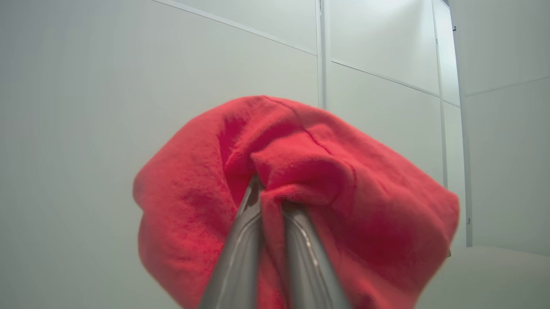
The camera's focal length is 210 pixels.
[request] What's the depth of the spot at (359,79) in this frame? In mm, please.
[reply] 837
[request] Is it the spot at (89,61) or the spot at (474,158) that's closer to the camera?
[reply] spot at (89,61)
[request] Using depth, how far is the spot at (89,61) from the spot at (74,91)? In mm, please.
[reply] 78
[request] Report the depth value at the spot at (74,91). In mm, please.
[reply] 450
[request] Depth reading at the spot at (493,12)? In mm, please.
[reply] 882
[request] Find the distance between the spot at (375,108) and the camera. In mm, please.
[reply] 869
[request] Distance of the spot at (81,170) from camera < 680mm? Return a boolean.
[reply] true
